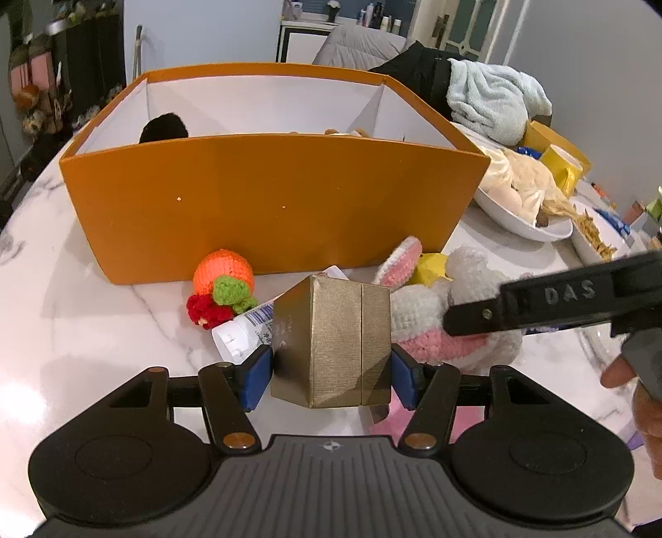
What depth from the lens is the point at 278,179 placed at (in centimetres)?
17.3

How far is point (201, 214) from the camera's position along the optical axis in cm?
17.6

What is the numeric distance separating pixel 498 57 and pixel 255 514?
1435mm

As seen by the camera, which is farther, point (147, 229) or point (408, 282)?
point (408, 282)

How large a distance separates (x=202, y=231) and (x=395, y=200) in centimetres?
13.2

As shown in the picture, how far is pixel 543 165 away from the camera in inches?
15.48

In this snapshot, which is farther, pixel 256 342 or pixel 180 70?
pixel 180 70

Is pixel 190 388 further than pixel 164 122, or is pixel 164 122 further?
pixel 164 122

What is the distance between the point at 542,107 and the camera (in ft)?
1.83

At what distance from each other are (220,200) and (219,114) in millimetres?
210

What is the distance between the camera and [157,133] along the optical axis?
0.17m

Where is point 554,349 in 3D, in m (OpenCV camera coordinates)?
(0.221, 0.071, 0.242)

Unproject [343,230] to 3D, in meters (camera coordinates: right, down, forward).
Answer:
(0.009, -0.034, 0.219)

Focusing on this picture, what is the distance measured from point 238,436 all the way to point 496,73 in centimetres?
87.8

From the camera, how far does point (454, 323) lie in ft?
0.53

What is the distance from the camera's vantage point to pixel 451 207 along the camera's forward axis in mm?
226

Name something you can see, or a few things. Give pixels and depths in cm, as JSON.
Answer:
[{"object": "crochet orange fruit", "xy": [224, 269], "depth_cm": 18.5}, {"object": "white tube", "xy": [240, 331], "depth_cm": 17.3}, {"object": "gold cardboard box", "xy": [331, 344], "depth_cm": 12.2}, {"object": "bunny", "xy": [418, 315], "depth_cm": 17.4}, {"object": "open orange storage box", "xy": [269, 207], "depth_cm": 18.7}]

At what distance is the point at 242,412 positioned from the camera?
0.07m
